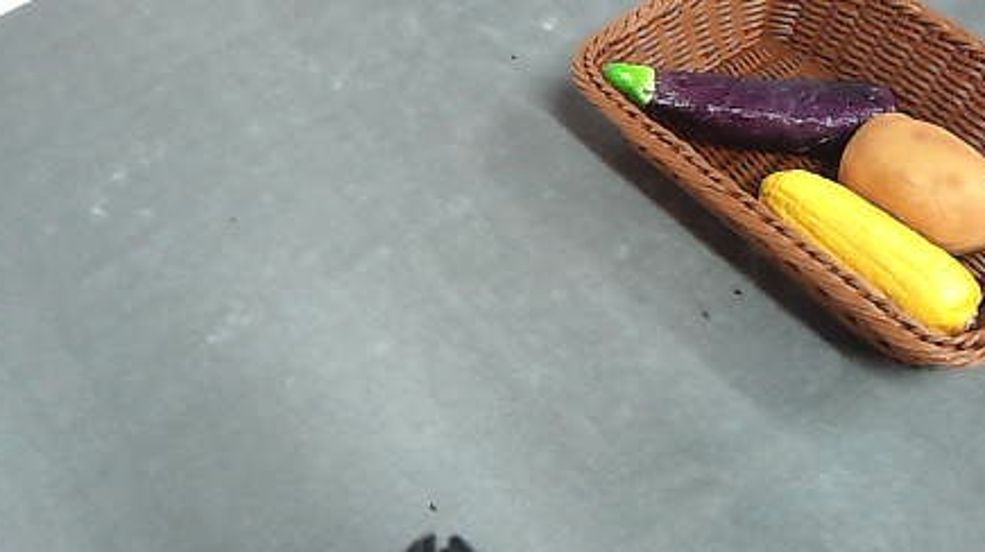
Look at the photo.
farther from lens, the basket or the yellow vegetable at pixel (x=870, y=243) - the basket
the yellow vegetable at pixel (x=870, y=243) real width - 3.4 cm
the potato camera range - 54.7 cm
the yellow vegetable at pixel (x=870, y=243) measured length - 12.4 cm
